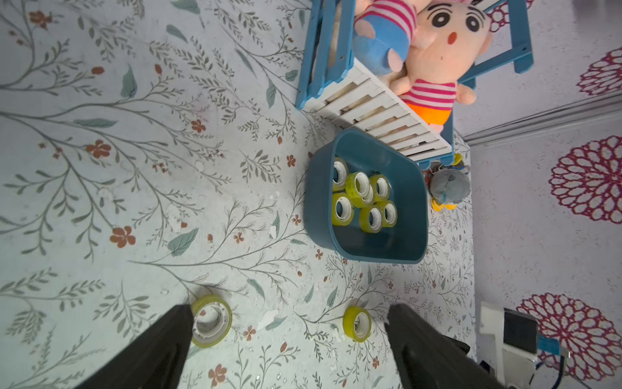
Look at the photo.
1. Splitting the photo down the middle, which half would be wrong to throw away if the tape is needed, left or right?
Left.
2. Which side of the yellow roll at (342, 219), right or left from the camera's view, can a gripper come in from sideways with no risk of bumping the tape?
Right.
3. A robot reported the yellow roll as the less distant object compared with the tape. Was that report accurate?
No.
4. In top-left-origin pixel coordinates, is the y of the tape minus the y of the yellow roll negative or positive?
Positive.
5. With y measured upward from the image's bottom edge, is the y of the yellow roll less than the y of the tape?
No.
